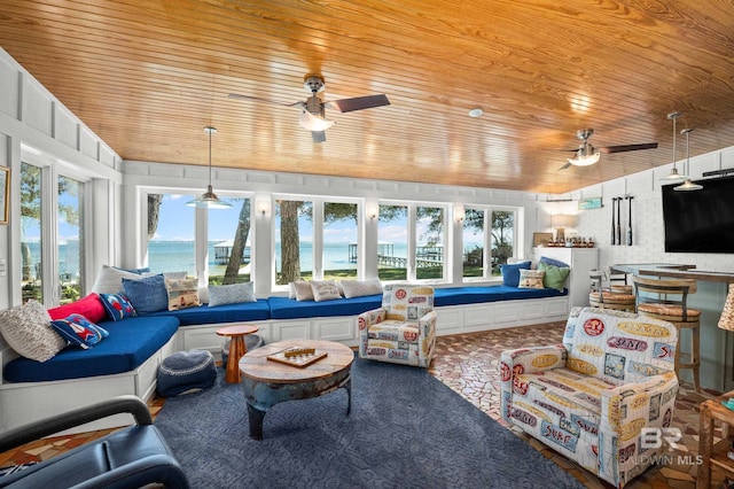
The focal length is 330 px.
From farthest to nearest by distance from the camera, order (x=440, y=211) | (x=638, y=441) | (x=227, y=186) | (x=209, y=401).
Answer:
(x=440, y=211)
(x=227, y=186)
(x=209, y=401)
(x=638, y=441)

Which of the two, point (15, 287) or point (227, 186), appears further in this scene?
point (227, 186)

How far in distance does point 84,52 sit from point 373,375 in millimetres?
3654

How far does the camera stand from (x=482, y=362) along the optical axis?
4.02 meters

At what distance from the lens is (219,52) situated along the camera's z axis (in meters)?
2.34

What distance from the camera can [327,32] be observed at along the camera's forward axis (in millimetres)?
2160

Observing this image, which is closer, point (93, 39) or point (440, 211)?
point (93, 39)

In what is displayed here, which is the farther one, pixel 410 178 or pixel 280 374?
pixel 410 178

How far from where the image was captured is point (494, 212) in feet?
22.8

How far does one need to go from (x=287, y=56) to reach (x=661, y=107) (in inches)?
143

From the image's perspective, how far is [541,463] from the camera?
2176 millimetres

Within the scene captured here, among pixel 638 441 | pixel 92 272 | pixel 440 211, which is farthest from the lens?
pixel 440 211

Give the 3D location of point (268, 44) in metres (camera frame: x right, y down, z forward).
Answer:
(-0.66, -1.35, 2.26)

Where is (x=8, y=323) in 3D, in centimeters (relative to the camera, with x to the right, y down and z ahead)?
(-250, 55, 233)

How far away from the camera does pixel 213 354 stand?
402cm

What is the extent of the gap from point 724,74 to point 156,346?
5385mm

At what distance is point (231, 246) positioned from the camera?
16.9 ft

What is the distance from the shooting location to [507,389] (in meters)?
2.50

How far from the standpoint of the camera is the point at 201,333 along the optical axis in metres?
3.93

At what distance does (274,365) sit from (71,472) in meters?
1.35

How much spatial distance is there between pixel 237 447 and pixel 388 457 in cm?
105

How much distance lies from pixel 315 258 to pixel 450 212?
2.74 m

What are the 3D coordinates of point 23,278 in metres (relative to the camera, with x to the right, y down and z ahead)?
(-2.94, 0.29, 2.86)
